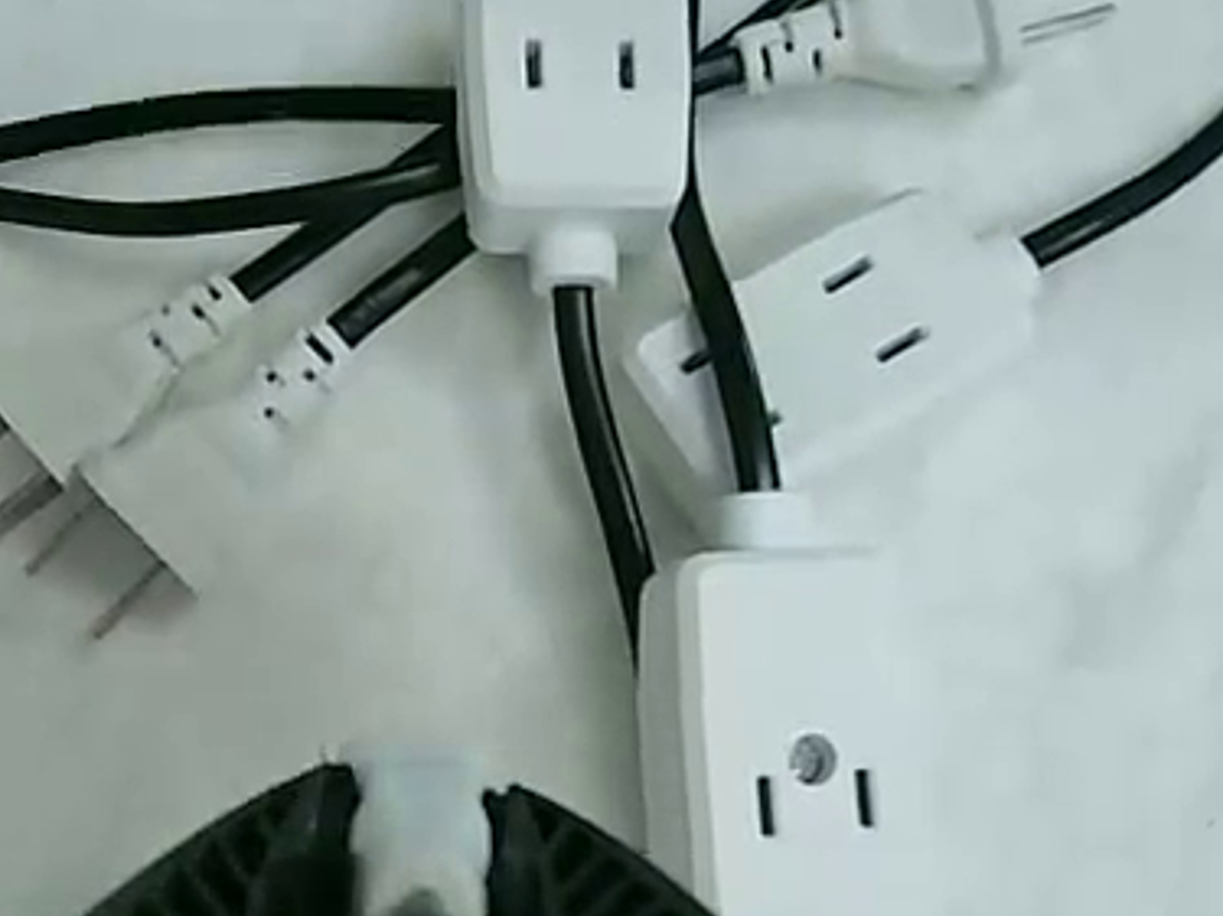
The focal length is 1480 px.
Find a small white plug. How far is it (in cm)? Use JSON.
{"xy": [402, 832], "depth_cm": 12.3}
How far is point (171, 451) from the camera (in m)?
0.208
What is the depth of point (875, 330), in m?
0.195
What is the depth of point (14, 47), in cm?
24.6
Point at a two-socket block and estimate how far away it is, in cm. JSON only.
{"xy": [575, 30], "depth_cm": 19.5}
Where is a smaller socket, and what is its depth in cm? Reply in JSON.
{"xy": [852, 321], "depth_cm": 19.5}
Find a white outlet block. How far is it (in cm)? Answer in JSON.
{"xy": [784, 728], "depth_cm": 17.4}
